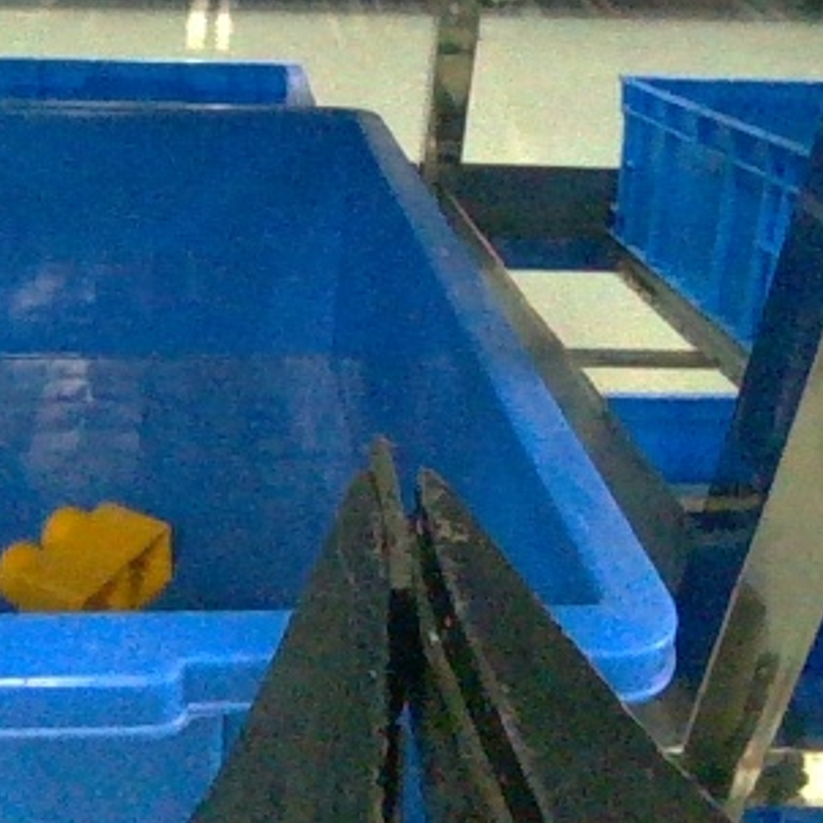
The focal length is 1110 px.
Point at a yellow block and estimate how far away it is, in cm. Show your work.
Position in the image: (104, 557)
Endpoints: (1, 555), (170, 555)
Span in pixels = 170 - 1 = 169 px
True span ≈ 7.6 cm
Depth = focal length · true span / span in pixels = 1110 · 7.6 / 169 = 49.9 cm
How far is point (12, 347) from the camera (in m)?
0.73
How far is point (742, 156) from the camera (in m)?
0.86
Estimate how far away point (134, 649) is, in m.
0.24
